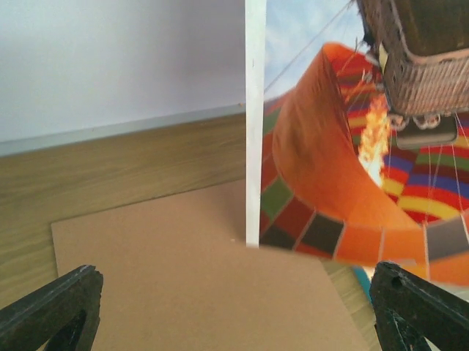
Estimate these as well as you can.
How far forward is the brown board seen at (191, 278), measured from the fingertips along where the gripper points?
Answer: roughly 181 mm
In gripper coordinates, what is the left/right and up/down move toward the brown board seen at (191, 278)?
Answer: left 50 mm, then down 178 mm
